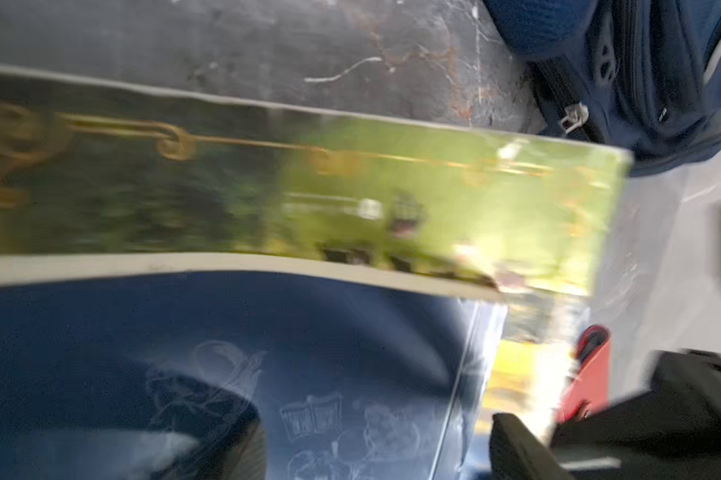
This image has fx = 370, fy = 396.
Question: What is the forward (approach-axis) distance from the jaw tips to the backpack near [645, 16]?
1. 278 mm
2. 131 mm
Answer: 2

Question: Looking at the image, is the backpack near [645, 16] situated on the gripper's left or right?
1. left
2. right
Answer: 2

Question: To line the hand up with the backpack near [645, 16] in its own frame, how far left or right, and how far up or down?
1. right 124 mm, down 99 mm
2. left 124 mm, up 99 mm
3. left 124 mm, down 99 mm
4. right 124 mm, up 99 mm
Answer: 4

